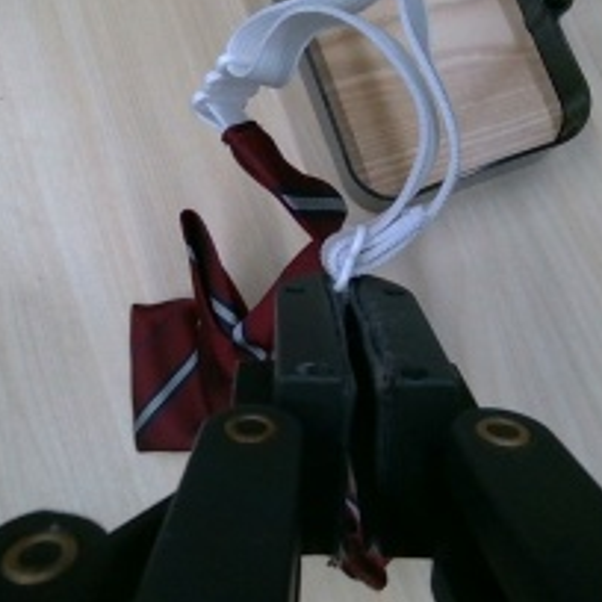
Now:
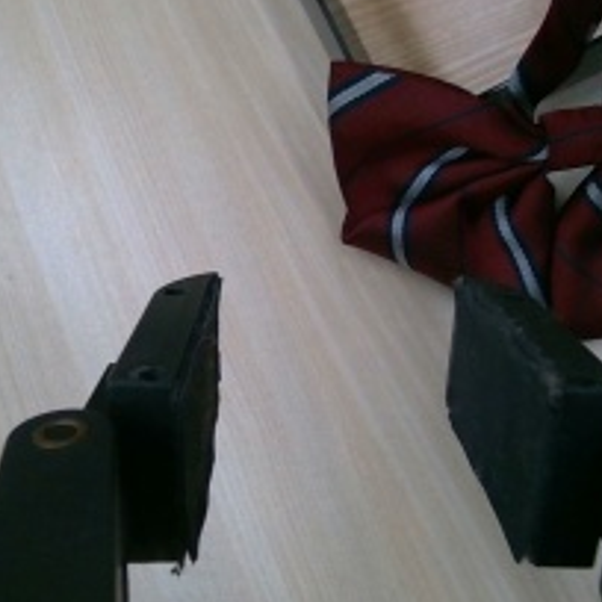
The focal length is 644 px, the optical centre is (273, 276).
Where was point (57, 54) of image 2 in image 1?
[92, 91]
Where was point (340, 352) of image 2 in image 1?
hidden
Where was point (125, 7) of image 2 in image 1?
[154, 58]
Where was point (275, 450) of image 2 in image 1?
hidden
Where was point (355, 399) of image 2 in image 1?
hidden
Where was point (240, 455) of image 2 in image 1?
hidden
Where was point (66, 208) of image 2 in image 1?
[92, 224]
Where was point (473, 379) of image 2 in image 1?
on the gripper
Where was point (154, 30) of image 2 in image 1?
[178, 82]
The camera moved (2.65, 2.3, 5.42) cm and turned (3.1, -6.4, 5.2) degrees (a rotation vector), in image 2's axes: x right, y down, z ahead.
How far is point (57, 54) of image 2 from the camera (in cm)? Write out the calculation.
In image 1: (92, 91)
Lens distortion: small
Without the rotation = (92, 91) rotated by (-3.1, 6.4, -5.2) degrees = (156, 146)
Disparity in x = 156 - 57 = 99 px
Pixels from centre = 156 - 273 = -117 px
Depth = (focal length · move right - pixels from centre · move ahead) / disparity = (644 · 2.65 - (-117) · 5.42) / 99 = (1706.6 - (-634.14)) / 99 = 2340.74 / 99 = 23.6 cm
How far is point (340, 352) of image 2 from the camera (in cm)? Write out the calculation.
In image 1: hidden, so can't triangulate
Estimated depth ≈ 20.8 cm
